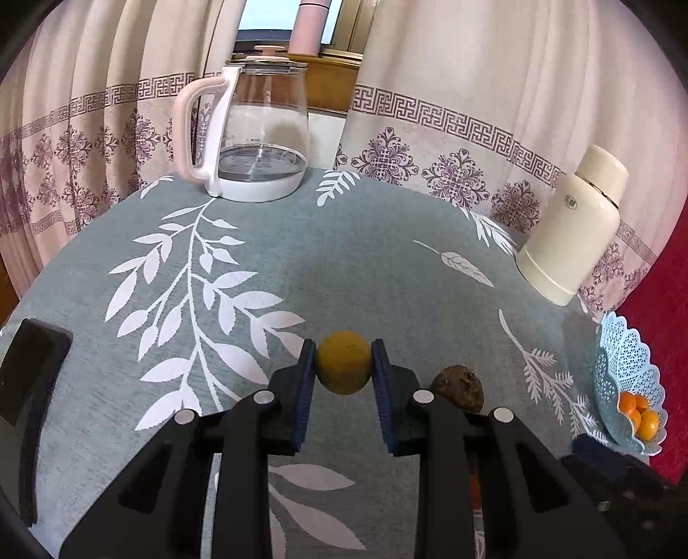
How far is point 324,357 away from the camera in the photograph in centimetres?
11.0

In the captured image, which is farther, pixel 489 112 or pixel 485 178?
pixel 485 178

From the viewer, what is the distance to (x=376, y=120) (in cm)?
40.1

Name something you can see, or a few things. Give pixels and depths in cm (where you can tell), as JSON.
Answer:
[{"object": "little yellow fruit", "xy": [343, 362], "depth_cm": 10.7}, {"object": "blue basket", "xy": [613, 357]}]

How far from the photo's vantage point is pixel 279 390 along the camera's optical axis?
8.3 cm

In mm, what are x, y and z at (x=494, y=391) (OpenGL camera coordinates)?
(125, -90, -177)

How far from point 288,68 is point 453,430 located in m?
0.345

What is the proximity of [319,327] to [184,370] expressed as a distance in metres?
0.103

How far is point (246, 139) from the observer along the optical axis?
284mm

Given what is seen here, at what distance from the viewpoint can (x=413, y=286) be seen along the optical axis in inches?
9.91

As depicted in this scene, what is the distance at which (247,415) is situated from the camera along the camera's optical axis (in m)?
0.068

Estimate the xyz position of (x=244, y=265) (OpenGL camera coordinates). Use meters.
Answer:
(-0.087, 0.014, -0.224)

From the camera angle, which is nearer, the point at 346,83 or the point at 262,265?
the point at 262,265

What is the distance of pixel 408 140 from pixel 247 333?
45.8 cm

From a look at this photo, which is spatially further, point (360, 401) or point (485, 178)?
point (485, 178)

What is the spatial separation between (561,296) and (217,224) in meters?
0.477

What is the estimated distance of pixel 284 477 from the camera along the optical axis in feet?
0.362

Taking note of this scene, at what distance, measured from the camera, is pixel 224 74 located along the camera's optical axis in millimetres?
211
